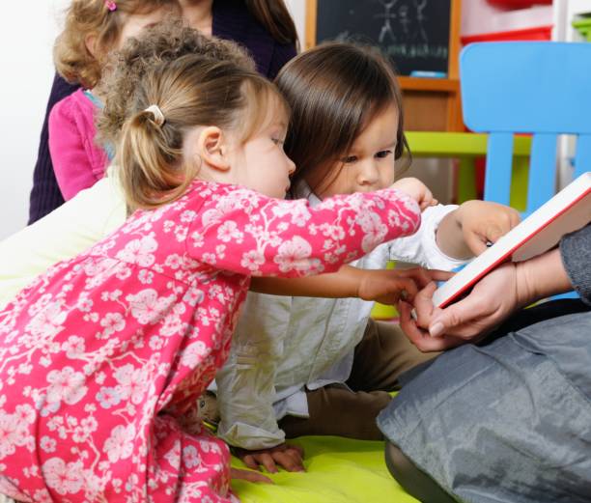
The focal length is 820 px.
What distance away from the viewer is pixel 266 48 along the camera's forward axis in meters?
1.66

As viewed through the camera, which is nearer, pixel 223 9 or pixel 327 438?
pixel 327 438

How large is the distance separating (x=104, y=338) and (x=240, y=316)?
0.31 metres

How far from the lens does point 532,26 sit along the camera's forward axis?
9.62ft

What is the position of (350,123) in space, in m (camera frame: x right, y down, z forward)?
(0.08, -0.19, 1.18)

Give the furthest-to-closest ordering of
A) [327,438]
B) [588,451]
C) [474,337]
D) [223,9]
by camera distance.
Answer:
[223,9] > [327,438] > [474,337] > [588,451]

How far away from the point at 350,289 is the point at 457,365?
6.2 inches

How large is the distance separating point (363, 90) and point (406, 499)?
0.58 meters

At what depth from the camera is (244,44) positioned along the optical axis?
1.63m

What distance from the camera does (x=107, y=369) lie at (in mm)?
863

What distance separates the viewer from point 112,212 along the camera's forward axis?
1083 mm

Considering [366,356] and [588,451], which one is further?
[366,356]

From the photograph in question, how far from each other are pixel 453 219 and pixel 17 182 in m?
1.81

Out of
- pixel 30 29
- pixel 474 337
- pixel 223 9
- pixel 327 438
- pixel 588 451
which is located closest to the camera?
pixel 588 451

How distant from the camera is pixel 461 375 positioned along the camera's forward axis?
0.94 metres

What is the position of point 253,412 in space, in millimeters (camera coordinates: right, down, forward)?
(-57, 219, 1109)

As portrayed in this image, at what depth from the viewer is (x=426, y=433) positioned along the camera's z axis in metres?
0.93

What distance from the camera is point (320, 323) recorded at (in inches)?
48.6

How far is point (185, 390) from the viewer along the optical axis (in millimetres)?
920

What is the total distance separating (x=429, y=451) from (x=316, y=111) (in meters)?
0.52

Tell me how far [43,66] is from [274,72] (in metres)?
1.21

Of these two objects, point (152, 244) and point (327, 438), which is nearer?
point (152, 244)

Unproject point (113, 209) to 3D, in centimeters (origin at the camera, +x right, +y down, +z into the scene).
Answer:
(-24, -6, 108)
